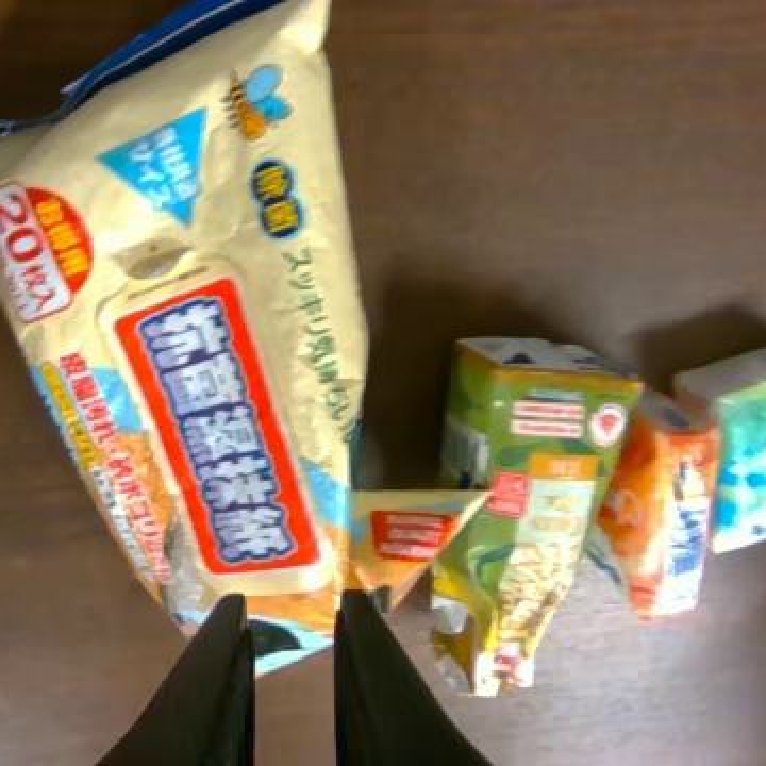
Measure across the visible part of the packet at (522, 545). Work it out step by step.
Physical span ~ 14.0 cm
Opposite edges: (502, 690), (552, 344)
Span in pixels = sqrt((552 - 502)**2 + (690 - 344)**2) = 350 px
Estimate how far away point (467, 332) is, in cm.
27.2
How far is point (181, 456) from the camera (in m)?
0.207
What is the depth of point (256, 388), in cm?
19.9
